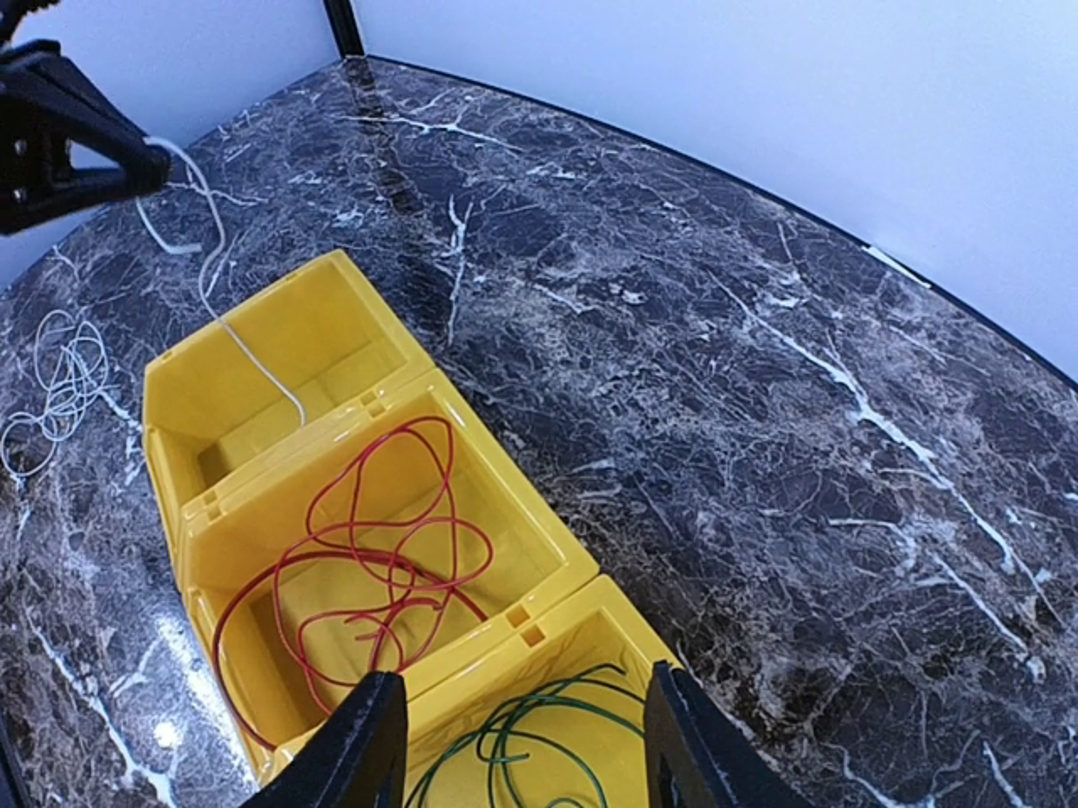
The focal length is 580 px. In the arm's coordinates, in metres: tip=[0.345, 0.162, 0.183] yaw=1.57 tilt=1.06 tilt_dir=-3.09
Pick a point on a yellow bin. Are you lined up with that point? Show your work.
Yellow bin: pixel (320, 327)
Going straight down, the gripper lands at: (558, 736)
Error right in the image ≈ -0.139 m
Error up in the image ≈ 0.224 m
Image right, in the arm's axes = (cos(yaw), sin(yaw)) = (cos(1.57), sin(1.57)) = (0.001, 1.000)
Image up, in the arm's axes = (-sin(yaw), cos(yaw)) = (-1.000, 0.001)
Move = error right · image right + error up · image up = -0.139 · (0.001, 1.000) + 0.224 · (-1.000, 0.001) = (-0.224, -0.139) m
Target = tip + move = (0.345, 0.162) + (-0.224, -0.139) = (0.121, 0.023) m
Distance to move = √((-0.224)² + (-0.139)²) = 0.264 m
Lined up (within 0.02 m)? 0.264 ≥ 0.02, so no
